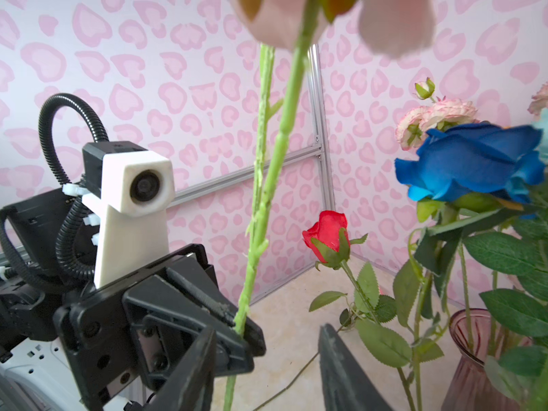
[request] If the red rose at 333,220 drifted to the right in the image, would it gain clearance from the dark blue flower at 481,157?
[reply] no
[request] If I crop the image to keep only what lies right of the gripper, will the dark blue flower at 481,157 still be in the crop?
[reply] yes
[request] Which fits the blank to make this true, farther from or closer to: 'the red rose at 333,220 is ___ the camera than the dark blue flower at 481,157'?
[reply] farther from
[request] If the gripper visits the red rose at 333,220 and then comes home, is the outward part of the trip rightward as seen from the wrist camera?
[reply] yes
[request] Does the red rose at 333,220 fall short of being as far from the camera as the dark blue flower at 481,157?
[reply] no
